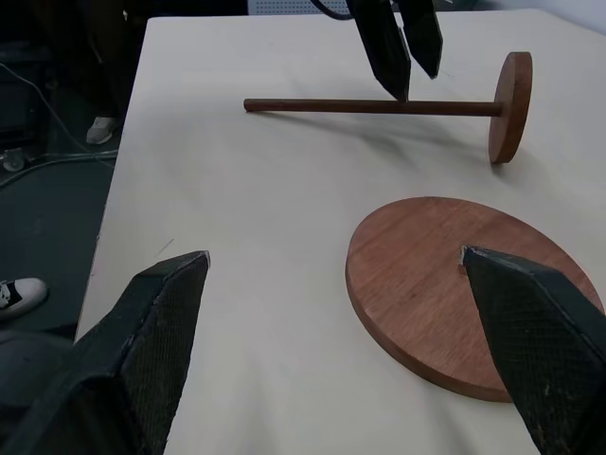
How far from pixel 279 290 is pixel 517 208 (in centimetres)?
19.5

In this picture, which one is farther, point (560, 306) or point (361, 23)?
point (361, 23)

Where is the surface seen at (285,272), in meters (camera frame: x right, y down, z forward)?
(-0.007, 0.026, 0.221)

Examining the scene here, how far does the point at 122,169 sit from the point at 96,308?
0.133 meters

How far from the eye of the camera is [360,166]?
12.21 inches

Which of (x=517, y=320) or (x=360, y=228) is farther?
(x=360, y=228)

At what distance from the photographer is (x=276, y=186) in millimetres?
284

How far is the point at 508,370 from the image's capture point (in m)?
0.081

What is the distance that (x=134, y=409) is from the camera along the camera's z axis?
0.061m

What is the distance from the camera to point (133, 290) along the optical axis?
0.073 m

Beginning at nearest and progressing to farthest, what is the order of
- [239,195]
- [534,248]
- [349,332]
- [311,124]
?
1. [349,332]
2. [534,248]
3. [239,195]
4. [311,124]

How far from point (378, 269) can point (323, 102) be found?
19.4cm

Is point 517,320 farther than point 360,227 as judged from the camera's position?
No

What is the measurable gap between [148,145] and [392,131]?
0.223m

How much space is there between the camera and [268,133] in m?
0.343

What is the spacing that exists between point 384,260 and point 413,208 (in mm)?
57

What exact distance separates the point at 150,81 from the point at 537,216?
1.327 ft

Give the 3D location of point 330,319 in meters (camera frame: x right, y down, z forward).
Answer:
(0.017, 0.049, 0.198)

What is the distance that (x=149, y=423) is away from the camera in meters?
0.065

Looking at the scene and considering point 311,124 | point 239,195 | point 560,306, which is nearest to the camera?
point 560,306

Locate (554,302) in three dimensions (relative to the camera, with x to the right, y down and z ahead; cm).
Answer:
(4.7, 1.4, 6.7)

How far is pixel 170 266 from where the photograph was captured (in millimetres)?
85

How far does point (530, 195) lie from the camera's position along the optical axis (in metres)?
0.291
